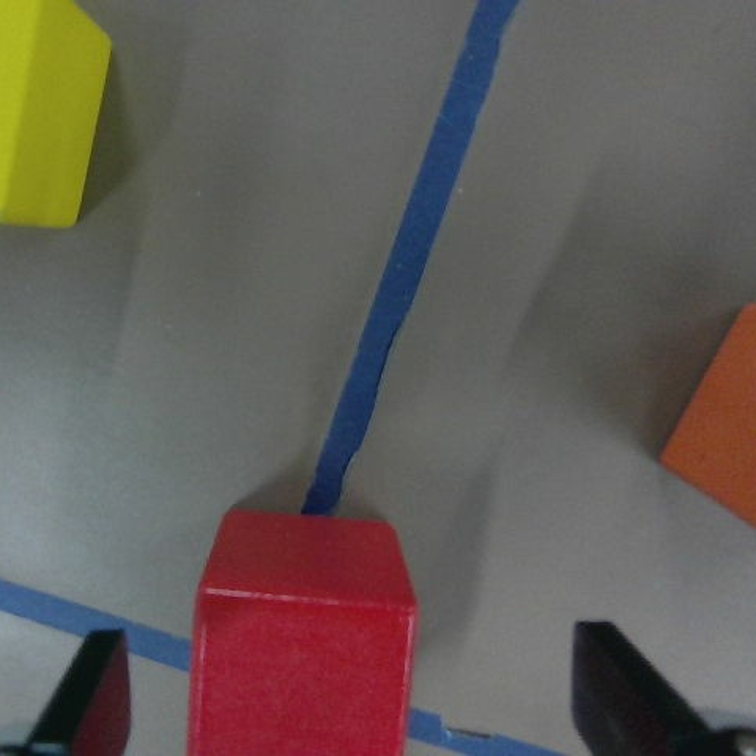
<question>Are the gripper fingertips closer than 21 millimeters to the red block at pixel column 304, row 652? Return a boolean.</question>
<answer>true</answer>
